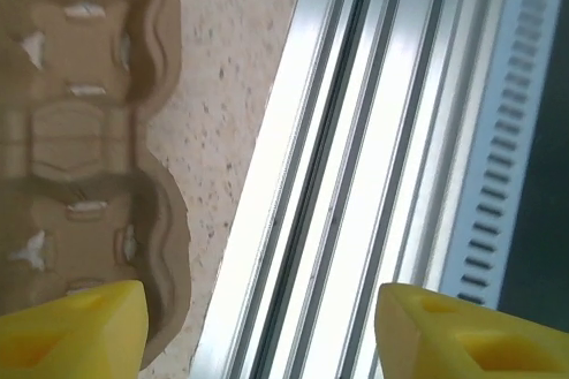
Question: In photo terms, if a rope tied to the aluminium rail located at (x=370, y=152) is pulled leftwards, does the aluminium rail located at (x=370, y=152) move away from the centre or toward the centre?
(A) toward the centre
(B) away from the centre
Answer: A

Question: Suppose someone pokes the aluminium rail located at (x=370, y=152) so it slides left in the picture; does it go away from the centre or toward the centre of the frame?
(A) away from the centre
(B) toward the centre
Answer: B

